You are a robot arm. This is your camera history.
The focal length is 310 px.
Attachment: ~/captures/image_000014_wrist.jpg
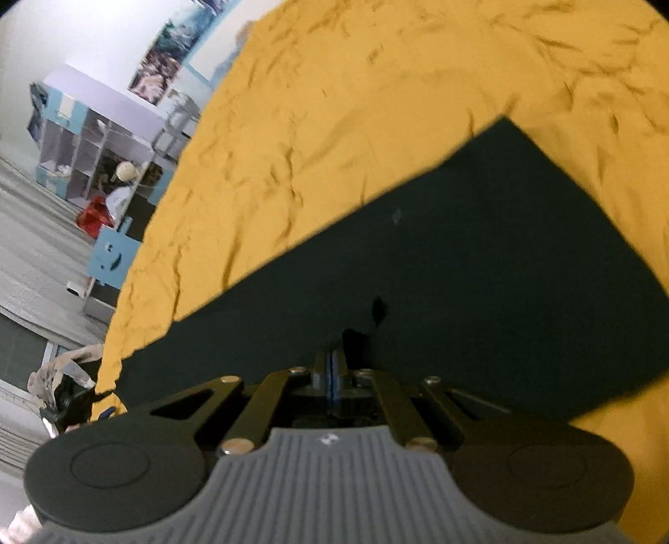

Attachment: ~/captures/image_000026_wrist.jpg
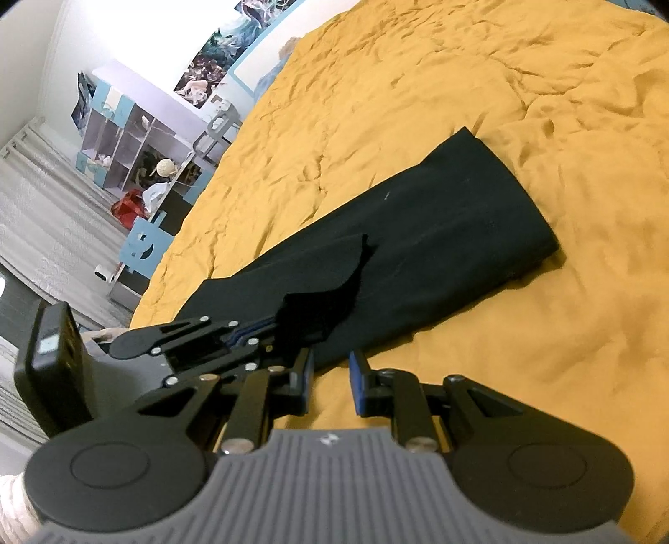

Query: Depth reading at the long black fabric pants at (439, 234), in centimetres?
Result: 19.9 cm
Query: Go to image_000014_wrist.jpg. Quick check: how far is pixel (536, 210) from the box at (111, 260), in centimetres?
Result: 211.6 cm
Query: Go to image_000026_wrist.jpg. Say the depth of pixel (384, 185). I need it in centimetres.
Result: 30.4 cm
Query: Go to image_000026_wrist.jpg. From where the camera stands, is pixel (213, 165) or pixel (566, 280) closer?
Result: pixel (566, 280)
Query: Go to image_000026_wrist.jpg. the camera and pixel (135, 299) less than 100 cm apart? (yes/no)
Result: no
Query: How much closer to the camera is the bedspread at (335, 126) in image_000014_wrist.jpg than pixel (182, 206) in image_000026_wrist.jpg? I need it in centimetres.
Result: 179.1 cm
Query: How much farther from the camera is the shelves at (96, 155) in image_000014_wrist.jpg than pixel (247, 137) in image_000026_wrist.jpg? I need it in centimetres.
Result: 58.7 cm
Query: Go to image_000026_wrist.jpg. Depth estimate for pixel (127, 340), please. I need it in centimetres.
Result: 18.0 cm
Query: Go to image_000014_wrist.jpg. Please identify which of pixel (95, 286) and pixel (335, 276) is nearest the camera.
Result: pixel (335, 276)
